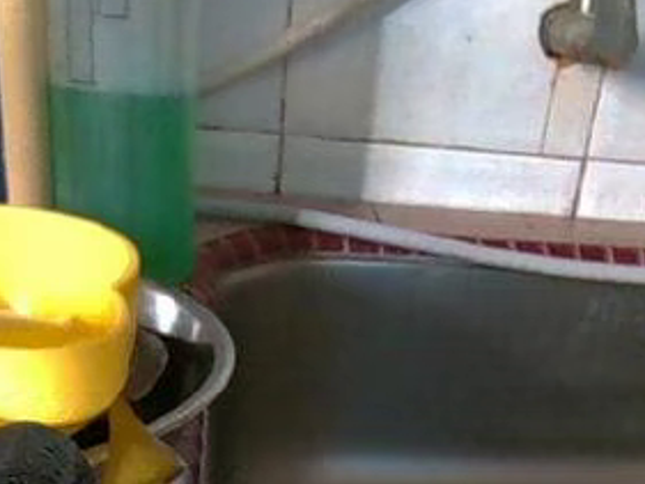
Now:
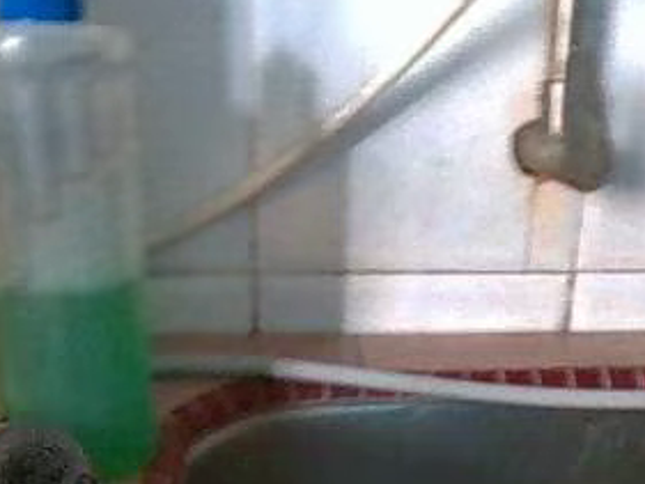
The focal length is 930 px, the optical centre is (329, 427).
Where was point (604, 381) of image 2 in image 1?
[608, 257]
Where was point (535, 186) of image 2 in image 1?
[558, 70]
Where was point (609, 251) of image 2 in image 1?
[621, 141]
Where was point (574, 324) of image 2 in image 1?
[582, 211]
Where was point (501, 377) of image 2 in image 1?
[512, 245]
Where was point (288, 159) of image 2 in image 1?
[324, 19]
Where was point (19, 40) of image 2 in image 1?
out of view
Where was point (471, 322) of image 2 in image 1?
[484, 200]
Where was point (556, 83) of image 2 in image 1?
out of view
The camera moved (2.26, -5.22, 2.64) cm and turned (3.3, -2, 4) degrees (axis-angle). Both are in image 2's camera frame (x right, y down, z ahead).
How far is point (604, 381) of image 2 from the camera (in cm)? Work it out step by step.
In image 1: (608, 257)
Lens distortion: small
Corrected for the turn = (608, 257) rotated by (-3.3, 2, -4) degrees = (630, 290)
Disparity in y = 290 − 381 = -91 px
Pixels from centre = 290 − 427 = -137 px
Depth = (focal length × move down − pixels from centre × move ahead) ÷ disparity = (930 × (-5.22) − (-137) × 2.64) ÷ (-91) = (-4854.6 − (-361.68)) ÷ (-91) = -4492.92 ÷ (-91) = 49.4 cm
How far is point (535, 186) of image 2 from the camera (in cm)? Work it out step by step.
In image 1: (558, 70)
Lens distortion: small
Corrected for the turn = (558, 70) rotated by (-3.3, 2, -4) degrees = (564, 111)
Disparity in y = 111 − 186 = -75 px
Pixels from centre = 111 − 427 = -316 px
Depth = (focal length × move down − pixels from centre × move ahead) ÷ disparity = (930 × (-5.22) − (-316) × 2.64) ÷ (-75) = (-4854.6 − (-834.24)) ÷ (-75) = -4020.36 ÷ (-75) = 53.6 cm
